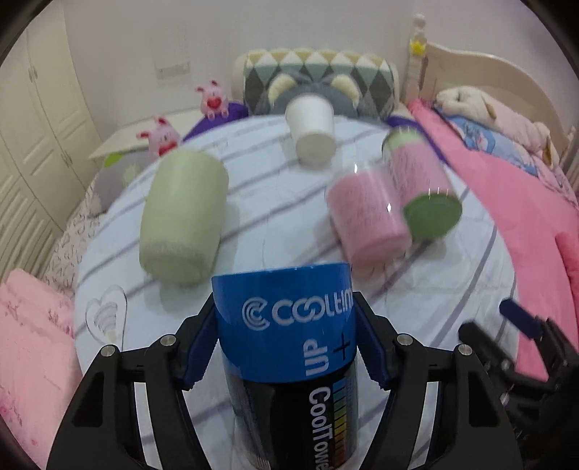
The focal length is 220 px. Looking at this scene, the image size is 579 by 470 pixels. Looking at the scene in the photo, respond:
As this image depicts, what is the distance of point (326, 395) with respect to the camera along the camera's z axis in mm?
69

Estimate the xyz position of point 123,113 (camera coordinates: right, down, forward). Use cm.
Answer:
(-115.8, -89.3, 110.2)

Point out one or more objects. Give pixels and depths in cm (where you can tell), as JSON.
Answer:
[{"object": "pink clear cup", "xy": [366, 216]}, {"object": "striped round cushion", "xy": [271, 202], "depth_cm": 23.4}, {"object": "white paper cup", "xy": [311, 126], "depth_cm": 24.3}, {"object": "pale green cup", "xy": [182, 216], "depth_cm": 15.0}, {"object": "green-lidded jar", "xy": [421, 184], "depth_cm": 16.3}]

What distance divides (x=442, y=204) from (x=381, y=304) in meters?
0.10

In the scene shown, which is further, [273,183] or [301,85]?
[301,85]

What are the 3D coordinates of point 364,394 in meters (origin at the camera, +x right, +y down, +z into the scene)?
(0.055, 0.109, 0.119)

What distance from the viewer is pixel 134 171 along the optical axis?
0.81 m

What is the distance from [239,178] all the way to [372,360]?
0.24 metres

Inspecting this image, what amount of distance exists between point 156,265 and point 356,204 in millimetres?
157

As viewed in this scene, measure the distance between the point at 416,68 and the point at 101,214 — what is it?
5.688ft

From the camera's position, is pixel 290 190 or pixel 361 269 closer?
pixel 361 269

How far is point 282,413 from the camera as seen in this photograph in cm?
6.6

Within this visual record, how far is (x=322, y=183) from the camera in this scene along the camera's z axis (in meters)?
0.25

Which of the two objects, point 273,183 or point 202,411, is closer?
point 202,411

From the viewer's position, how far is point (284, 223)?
0.22 m

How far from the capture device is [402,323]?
0.15 meters

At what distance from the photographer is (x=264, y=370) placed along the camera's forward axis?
0.07 metres

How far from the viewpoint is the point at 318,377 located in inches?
2.73
